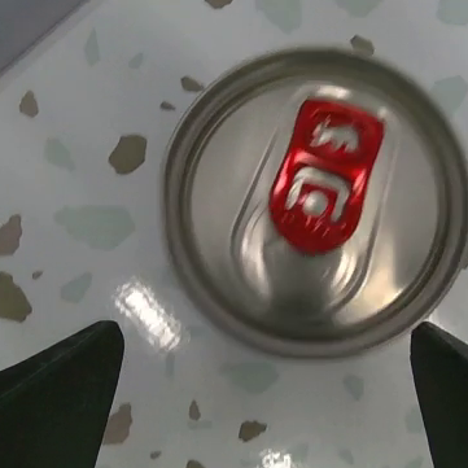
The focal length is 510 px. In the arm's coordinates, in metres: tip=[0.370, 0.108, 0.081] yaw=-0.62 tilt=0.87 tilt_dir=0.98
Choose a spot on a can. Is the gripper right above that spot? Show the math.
Can: pixel (319, 201)
Where the gripper would land: (274, 312)
Offset right in the picture ≈ 0.018 m
Offset up in the picture ≈ 0.046 m
Picture right, in the arm's axes = (cos(yaw), sin(yaw)) = (cos(-0.62), sin(-0.62)) = (0.814, -0.581)
Picture up, in the arm's axes = (-sin(yaw), cos(yaw)) = (0.581, 0.814)
Move = offset right × picture right + offset up × picture up = 0.018 × (0.814, -0.581) + 0.046 × (0.581, 0.814) = (0.041, 0.027) m
Goal = tip + move = (0.370, 0.108) + (0.041, 0.027) = (0.411, 0.135) m
Length of the move = √(0.041² + 0.027²) = 0.049 m
Lined up (within 0.02 m)? 0.049 ≥ 0.02, so no
